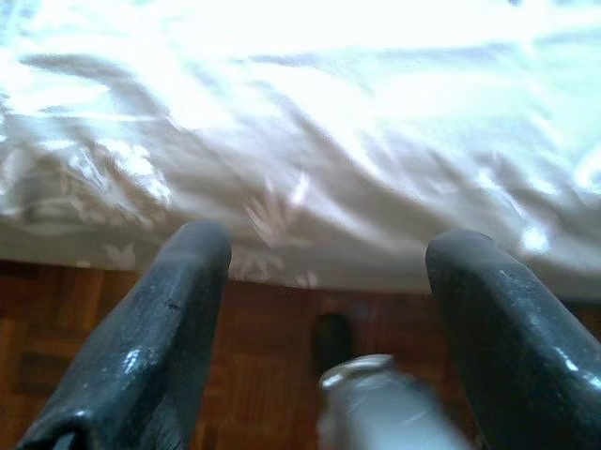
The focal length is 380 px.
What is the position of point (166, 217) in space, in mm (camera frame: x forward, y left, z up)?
(300, 108, 6)

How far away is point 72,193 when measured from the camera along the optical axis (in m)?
0.299

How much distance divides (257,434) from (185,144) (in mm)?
616

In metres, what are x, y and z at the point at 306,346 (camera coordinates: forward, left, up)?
(0.698, -0.008, -0.226)

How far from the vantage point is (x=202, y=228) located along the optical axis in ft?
0.303

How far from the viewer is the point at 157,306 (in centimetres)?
6.3

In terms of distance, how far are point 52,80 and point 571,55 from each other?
0.380 meters

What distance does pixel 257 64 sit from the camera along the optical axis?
27.4 centimetres

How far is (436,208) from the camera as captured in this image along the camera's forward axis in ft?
0.872

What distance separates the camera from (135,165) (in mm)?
283

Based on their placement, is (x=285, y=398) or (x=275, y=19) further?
(x=285, y=398)

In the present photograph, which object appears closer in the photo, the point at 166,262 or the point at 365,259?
the point at 166,262

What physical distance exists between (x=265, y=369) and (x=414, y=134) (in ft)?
1.882

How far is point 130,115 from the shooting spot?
0.914 ft

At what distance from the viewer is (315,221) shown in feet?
0.934

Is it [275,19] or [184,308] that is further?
[275,19]

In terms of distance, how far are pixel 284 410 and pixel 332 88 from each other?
0.610m

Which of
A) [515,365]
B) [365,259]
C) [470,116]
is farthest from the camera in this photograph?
[365,259]

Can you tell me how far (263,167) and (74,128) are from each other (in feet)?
0.484

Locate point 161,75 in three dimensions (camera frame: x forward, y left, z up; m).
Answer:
(0.279, 0.105, 0.112)

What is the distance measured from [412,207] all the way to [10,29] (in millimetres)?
335

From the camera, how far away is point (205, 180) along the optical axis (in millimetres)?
280

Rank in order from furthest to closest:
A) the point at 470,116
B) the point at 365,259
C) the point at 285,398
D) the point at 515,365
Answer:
the point at 285,398 > the point at 365,259 > the point at 470,116 > the point at 515,365
